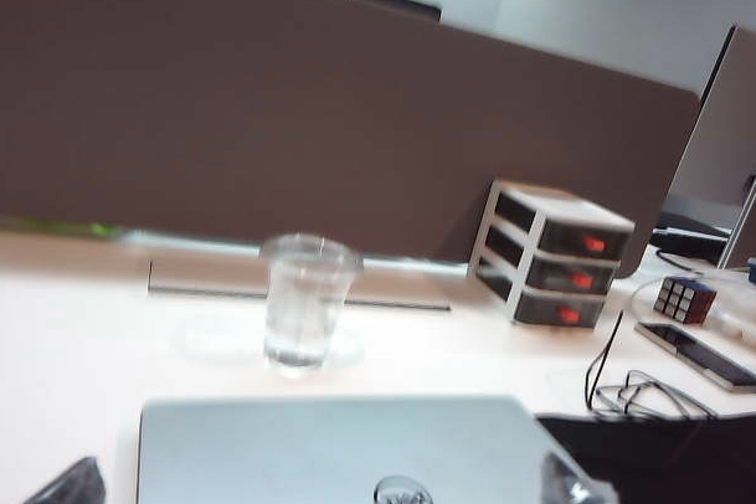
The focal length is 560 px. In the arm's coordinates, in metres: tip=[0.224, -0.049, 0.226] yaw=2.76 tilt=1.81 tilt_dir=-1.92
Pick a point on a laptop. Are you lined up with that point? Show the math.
Laptop: at (339, 473)
Going straight down, the gripper lands: below the image
Error right in the image ≈ 0.020 m
Error up in the image ≈ 0.246 m
Image right, in the arm's axes = (cos(yaw), sin(yaw)) = (cos(2.76), sin(2.76)) = (-0.928, 0.372)
Image up, in the arm's axes = (-sin(yaw), cos(yaw)) = (-0.372, -0.928)
Move = error right × image right + error up × image up = 0.020 × (-0.928, 0.372) + 0.246 × (-0.372, -0.928) = (-0.110, -0.221) m
Goal = tip + move = (0.224, -0.049) + (-0.110, -0.221) = (0.114, -0.270) m
Distance to move = √((-0.110)² + (-0.221)²) = 0.247 m
Lined up (within 0.02 m)? 0.247 ≥ 0.02, so no
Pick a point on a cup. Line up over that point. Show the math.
Cup: at (306, 306)
Going straight down, the gripper lands: below the image
Error right in the image ≈ -0.028 m
Error up in the image ≈ 0.380 m
Image right, in the arm's axes = (cos(yaw), sin(yaw)) = (cos(2.76), sin(2.76)) = (-0.928, 0.372)
Image up, in the arm's axes = (-sin(yaw), cos(yaw)) = (-0.372, -0.928)
Move = error right × image right + error up × image up = -0.028 × (-0.928, 0.372) + 0.380 × (-0.372, -0.928) = (-0.115, -0.363) m
Goal = tip + move = (0.224, -0.049) + (-0.115, -0.363) = (0.109, -0.412) m
Distance to move = √((-0.115)² + (-0.363)²) = 0.381 m
Lined up before moving (within 0.02 m)? 0.381 ≥ 0.02, so no
